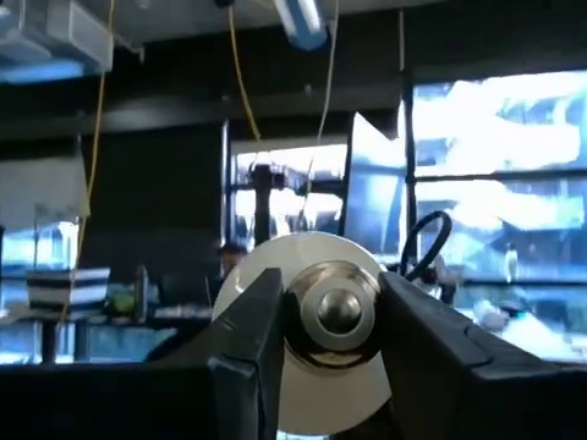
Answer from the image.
estimated depth of pixel (257, 374) = 6 centimeters
pixel (64, 105) depth estimate = 353 centimeters
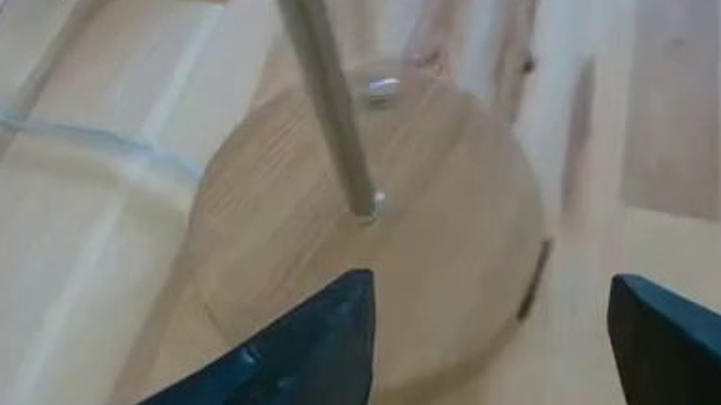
estimated depth of pixel (588, 240) = 25 centimeters
pixel (119, 199) depth estimate = 29 centimeters
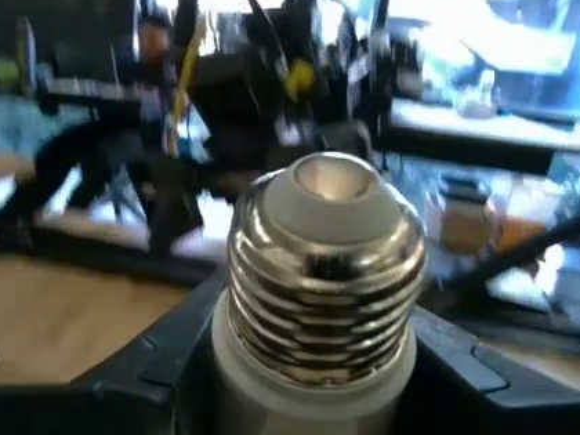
estimated depth of pixel (559, 75) = 303 centimeters
pixel (504, 327) depth estimate = 52 centimeters
